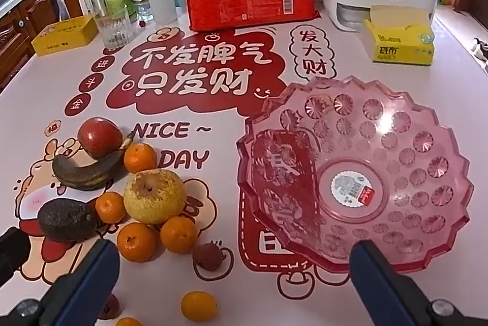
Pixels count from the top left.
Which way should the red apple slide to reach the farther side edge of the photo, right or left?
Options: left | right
right
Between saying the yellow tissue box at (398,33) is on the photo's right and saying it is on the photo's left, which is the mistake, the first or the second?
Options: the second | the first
the second
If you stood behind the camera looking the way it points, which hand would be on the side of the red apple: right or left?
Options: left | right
left
